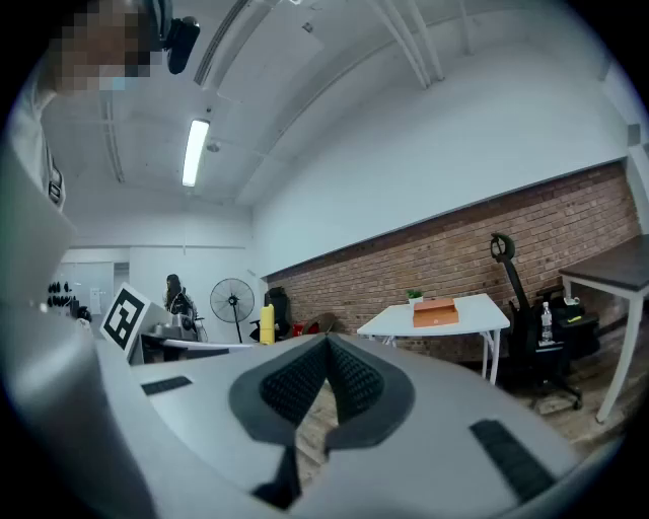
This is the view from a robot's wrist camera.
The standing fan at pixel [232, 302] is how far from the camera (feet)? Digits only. 8.0
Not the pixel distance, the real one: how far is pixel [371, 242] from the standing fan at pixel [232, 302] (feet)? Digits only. 8.3
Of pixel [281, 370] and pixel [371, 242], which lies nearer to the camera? pixel [281, 370]
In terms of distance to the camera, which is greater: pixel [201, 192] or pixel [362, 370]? pixel [201, 192]
